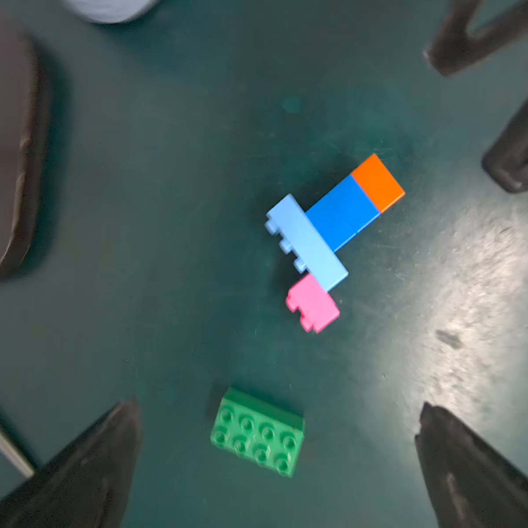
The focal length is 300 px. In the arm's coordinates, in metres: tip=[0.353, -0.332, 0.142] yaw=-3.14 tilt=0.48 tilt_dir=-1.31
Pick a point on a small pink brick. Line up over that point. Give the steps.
Small pink brick: at (306, 295)
Going straight down, the gripper lands at: (304, 326)
Gap right in the image ≈ 0.003 m
Gap up in the image ≈ 0.026 m
Image right, in the arm's axes = (cos(yaw), sin(yaw)) = (cos(-3.14), sin(-3.14)) = (-1.000, -0.002)
Image up, in the arm's axes = (-sin(yaw), cos(yaw)) = (0.002, -1.000)
Move = gap right × image right + gap up × image up = 0.003 × (-1.000, -0.002) + 0.026 × (0.002, -1.000) = (-0.003, -0.026) m
Goal = tip + move = (0.353, -0.332) + (-0.003, -0.026) = (0.350, -0.358) m
Length of the move = √((-0.003)² + (-0.026)²) = 0.026 m
Lined up to begin with (within 0.02 m)? 0.026 ≥ 0.02, so no
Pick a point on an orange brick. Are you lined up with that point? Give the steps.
Orange brick: at (371, 174)
Going straight down, the gripper lands at: (304, 326)
Gap right in the image ≈ 0.042 m
Gap up in the image ≈ 0.096 m
Image right, in the arm's axes = (cos(yaw), sin(yaw)) = (cos(-3.14), sin(-3.14)) = (-1.000, -0.002)
Image up, in the arm's axes = (-sin(yaw), cos(yaw)) = (0.002, -1.000)
Move = gap right × image right + gap up × image up = 0.042 × (-1.000, -0.002) + 0.096 × (0.002, -1.000) = (-0.042, -0.096) m
Goal = tip + move = (0.353, -0.332) + (-0.042, -0.096) = (0.311, -0.428) m
Length of the move = √((-0.042)² + (-0.096)²) = 0.105 m
Lined up (within 0.02 m)? 0.105 ≥ 0.02, so no
